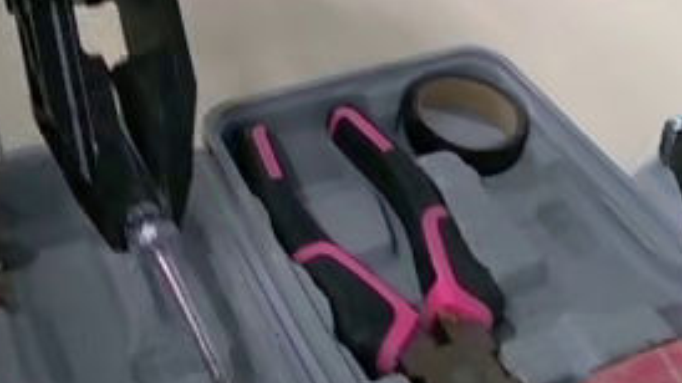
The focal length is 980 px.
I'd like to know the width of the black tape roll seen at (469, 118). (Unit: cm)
4.2cm

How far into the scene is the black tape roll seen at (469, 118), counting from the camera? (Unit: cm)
33.3cm

